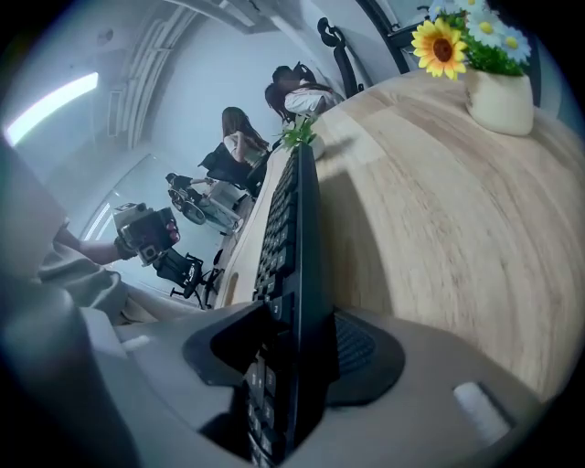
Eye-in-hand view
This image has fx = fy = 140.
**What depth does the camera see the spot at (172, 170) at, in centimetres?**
244.9cm

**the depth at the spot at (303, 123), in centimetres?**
21.2cm

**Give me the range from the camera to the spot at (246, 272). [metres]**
0.268m

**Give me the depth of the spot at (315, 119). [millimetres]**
213mm

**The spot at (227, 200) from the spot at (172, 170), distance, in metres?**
1.548m

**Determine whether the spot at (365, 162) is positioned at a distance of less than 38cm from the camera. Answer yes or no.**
yes

